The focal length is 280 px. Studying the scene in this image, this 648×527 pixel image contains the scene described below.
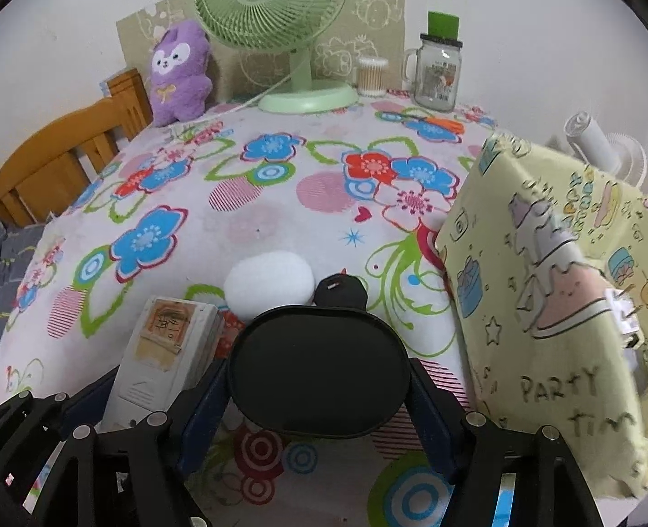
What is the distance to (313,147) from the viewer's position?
304mm

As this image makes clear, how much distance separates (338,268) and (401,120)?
0.302 metres

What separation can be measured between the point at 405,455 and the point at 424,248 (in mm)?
139

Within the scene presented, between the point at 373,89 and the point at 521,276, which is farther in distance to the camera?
the point at 373,89

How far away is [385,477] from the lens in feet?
0.337

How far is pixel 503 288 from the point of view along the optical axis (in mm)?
102

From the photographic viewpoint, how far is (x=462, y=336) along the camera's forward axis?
15.1cm

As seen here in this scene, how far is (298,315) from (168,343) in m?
0.066

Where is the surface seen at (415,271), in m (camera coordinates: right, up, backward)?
(0.062, -0.005, -0.183)

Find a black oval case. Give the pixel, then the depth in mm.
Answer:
[318, 369], 101 mm

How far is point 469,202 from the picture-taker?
132mm

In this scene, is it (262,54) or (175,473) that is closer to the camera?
(175,473)

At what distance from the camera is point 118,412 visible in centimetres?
9.2

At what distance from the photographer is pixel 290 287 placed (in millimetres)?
156

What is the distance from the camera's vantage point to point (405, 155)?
0.289 metres

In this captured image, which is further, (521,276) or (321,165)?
(321,165)

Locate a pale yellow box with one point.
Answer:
(560, 297)

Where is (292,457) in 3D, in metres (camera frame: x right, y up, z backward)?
(-0.015, -0.093, -0.112)

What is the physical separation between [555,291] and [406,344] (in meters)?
0.094
